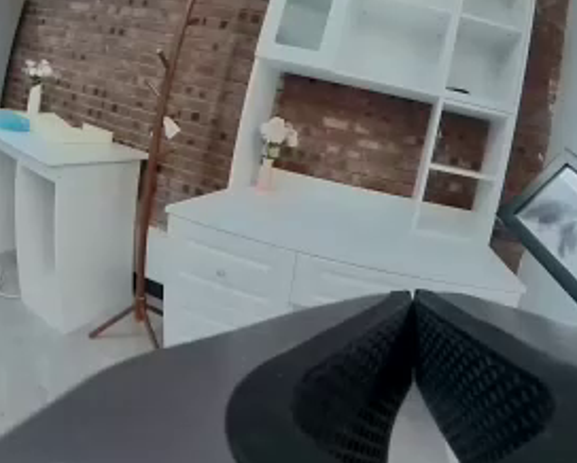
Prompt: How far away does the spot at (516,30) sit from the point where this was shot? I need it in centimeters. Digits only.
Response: 79.7

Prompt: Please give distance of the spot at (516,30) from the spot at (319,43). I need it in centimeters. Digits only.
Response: 75.8

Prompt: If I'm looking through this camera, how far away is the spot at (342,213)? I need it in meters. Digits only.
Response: 1.231

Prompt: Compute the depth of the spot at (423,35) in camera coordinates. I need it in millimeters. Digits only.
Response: 1108

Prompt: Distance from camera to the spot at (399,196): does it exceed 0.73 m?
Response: yes

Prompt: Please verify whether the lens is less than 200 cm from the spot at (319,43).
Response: yes

